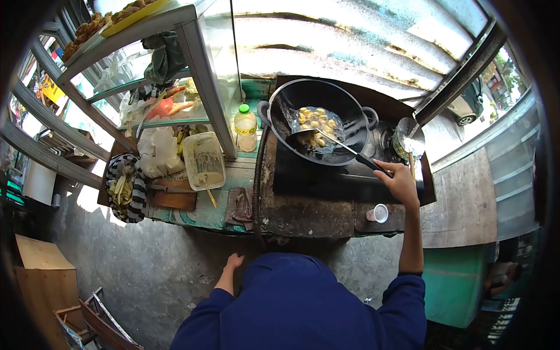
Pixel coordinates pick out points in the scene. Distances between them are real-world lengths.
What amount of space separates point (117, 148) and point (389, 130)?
1.256 meters

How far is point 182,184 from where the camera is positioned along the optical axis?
63.6 cm

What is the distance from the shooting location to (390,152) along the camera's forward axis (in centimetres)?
70.6

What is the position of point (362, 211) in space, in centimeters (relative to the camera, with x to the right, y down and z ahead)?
(34.6, 15.1, 68.5)

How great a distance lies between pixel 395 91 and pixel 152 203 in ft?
3.876

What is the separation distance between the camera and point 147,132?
61.9 cm

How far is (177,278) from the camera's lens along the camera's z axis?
3.641ft

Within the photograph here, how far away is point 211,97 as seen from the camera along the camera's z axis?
363mm

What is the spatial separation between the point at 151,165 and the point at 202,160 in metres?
0.237

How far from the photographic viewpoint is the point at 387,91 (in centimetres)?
64.6

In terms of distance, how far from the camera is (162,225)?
1269 mm

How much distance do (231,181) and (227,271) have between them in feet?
1.104

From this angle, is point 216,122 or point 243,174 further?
point 243,174

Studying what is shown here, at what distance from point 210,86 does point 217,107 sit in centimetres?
7.7

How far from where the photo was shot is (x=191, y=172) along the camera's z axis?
0.608m

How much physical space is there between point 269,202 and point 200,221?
0.895 feet

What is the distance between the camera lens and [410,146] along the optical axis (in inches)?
25.12

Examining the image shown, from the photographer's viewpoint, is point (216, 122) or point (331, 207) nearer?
point (216, 122)

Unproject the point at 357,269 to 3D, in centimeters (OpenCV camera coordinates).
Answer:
(68.8, 81.4, 130.9)

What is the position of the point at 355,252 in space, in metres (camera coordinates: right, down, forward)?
(0.656, 0.657, 1.353)
